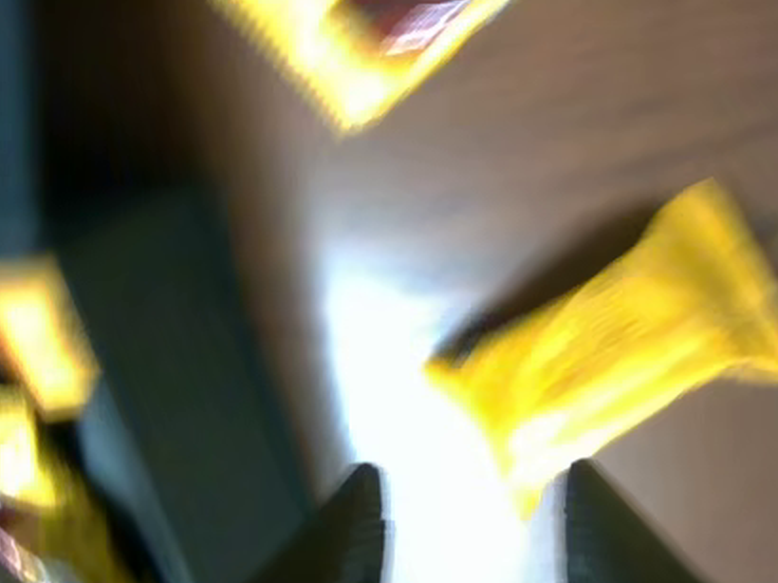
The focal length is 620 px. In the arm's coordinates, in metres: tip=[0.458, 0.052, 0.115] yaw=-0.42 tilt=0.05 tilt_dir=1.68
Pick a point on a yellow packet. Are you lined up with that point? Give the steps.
Yellow packet: pixel (363, 12)
Where the gripper would land: (476, 247)
Gap right in the picture ≈ -0.029 m
Gap up in the picture ≈ 0.073 m
Picture right, in the arm's axes = (cos(yaw), sin(yaw)) = (cos(-0.42), sin(-0.42)) = (0.913, -0.408)
Picture up, in the arm's axes = (-sin(yaw), cos(yaw)) = (0.408, 0.913)
Move = gap right · picture right + gap up · picture up = -0.029 · (0.913, -0.408) + 0.073 · (0.408, 0.913) = (0.003, 0.078) m
Goal = tip + move = (0.458, 0.052) + (0.003, 0.078) = (0.461, 0.130) m
Distance to move = √(0.003² + 0.078²) = 0.078 m
Lined up (within 0.02 m)? 0.078 ≥ 0.02, so no
